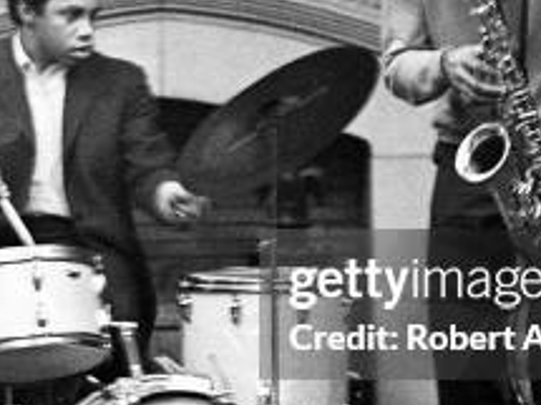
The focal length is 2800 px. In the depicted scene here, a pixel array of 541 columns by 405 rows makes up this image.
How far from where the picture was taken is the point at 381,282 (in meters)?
9.65

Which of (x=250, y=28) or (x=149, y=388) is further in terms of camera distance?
(x=250, y=28)

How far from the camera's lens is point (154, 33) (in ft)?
33.9

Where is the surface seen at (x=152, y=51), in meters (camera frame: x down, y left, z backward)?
(-0.56, 0.44, -10.36)

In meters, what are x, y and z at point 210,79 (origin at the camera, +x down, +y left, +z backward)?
(-0.46, 0.22, -10.35)

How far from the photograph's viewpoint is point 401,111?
10.5 metres

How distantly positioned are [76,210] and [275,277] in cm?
99

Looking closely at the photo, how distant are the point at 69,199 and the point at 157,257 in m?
2.22

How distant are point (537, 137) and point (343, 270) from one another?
1.46m

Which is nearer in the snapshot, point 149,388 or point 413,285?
point 149,388

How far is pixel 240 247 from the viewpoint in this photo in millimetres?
10680

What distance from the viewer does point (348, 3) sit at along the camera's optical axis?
34.0 feet

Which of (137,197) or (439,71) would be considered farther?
(137,197)

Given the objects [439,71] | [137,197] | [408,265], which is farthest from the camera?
[408,265]

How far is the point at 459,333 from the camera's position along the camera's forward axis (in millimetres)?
7076

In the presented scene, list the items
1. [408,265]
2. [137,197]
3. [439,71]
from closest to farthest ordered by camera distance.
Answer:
1. [439,71]
2. [137,197]
3. [408,265]

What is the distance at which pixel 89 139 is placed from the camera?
8.43m

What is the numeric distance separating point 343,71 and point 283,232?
296cm

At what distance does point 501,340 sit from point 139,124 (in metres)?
1.81

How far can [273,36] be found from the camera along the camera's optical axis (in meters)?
10.4

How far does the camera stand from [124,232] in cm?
845

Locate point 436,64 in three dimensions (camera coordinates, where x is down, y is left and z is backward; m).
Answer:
(-0.35, -0.42, -7.04)

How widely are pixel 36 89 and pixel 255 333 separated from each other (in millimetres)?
1248
